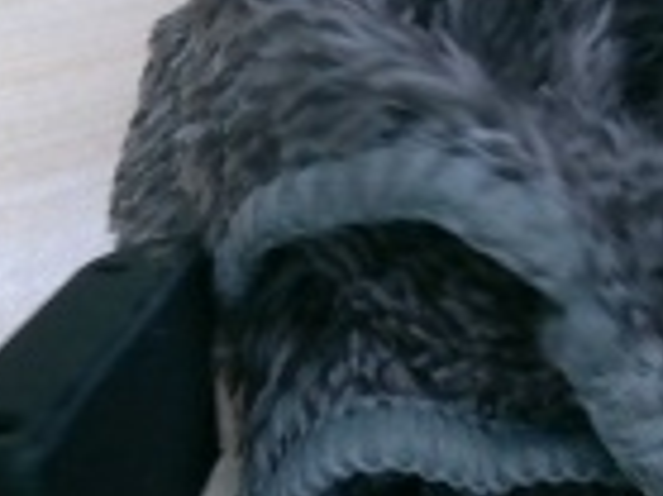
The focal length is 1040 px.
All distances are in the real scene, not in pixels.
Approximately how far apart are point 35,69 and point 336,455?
4.10 inches

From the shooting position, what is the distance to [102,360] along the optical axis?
0.074 meters

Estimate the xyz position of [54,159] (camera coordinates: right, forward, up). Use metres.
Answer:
(-0.038, 0.154, 0.013)

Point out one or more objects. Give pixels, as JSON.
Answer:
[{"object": "cloth", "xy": [612, 112]}]

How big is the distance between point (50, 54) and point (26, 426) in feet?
0.342

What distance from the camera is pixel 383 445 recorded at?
0.074 metres

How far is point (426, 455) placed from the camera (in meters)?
0.073

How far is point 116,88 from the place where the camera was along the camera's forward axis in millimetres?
158

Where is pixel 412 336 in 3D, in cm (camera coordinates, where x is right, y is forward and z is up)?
(0.6, 7.7, -0.7)

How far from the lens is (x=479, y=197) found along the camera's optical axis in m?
0.069

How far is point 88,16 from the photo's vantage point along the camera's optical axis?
163 mm

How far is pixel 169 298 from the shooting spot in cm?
8.3

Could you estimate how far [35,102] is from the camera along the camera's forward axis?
158 millimetres
